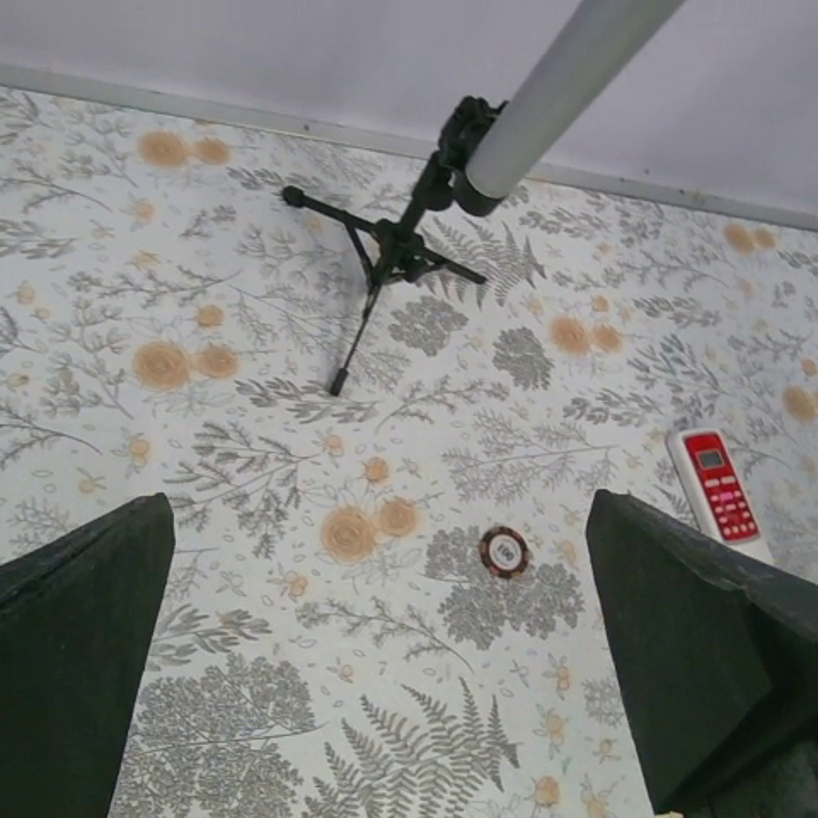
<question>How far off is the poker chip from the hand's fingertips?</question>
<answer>42.6 cm</answer>
